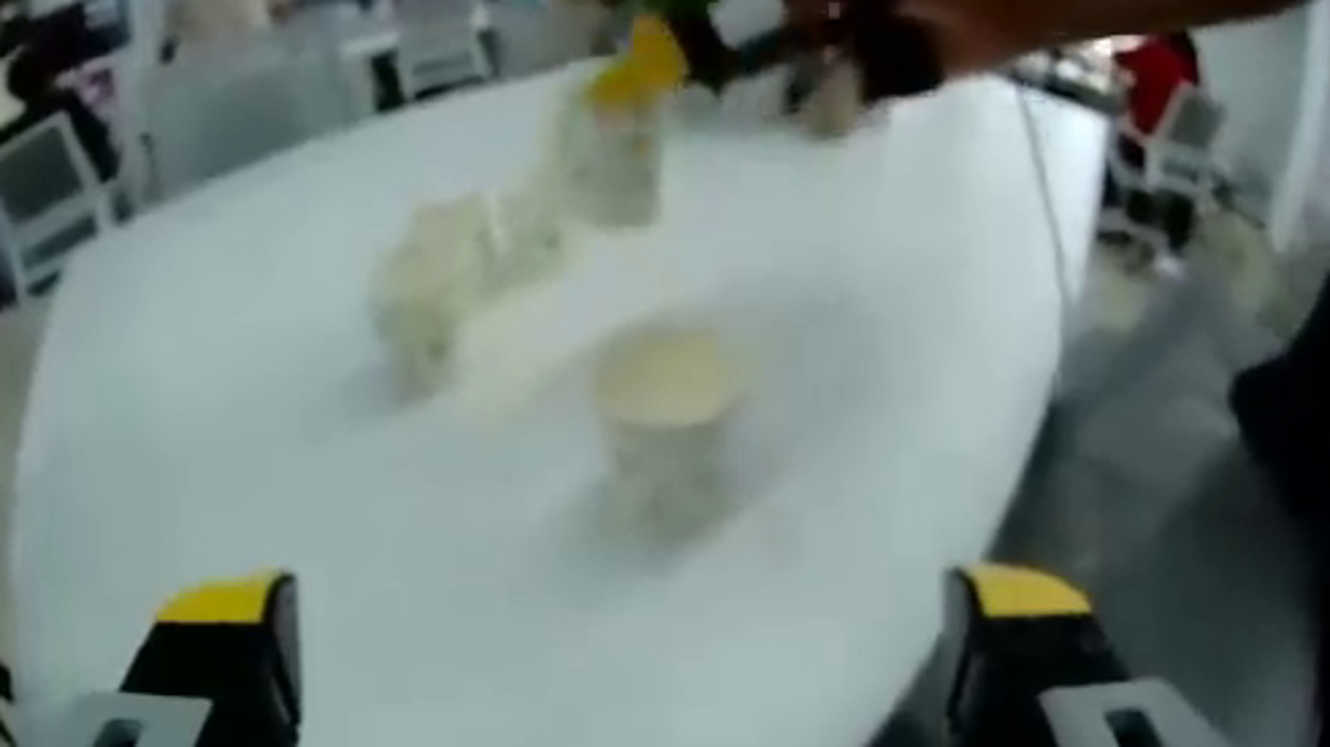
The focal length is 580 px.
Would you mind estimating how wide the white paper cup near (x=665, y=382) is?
about 53 millimetres
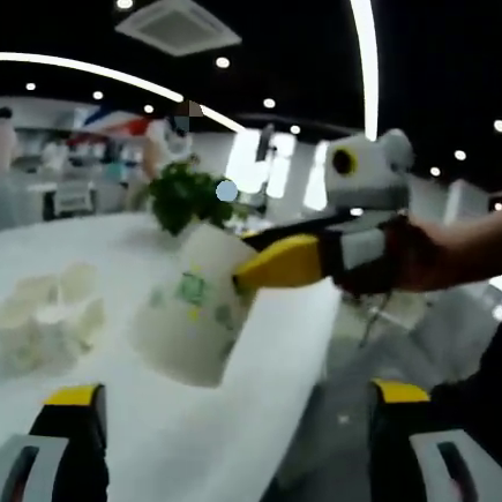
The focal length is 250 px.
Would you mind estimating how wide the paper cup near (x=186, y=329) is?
about 55 millimetres
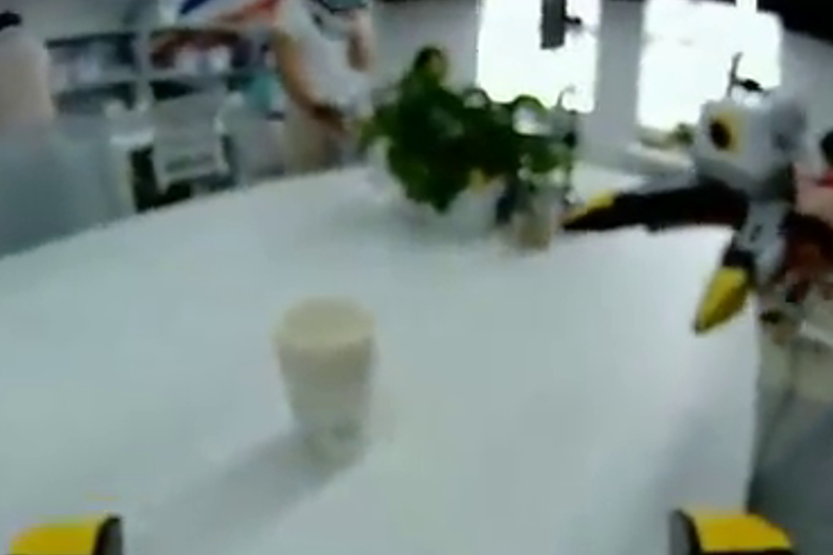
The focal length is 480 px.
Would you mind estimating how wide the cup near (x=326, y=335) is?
about 61 millimetres
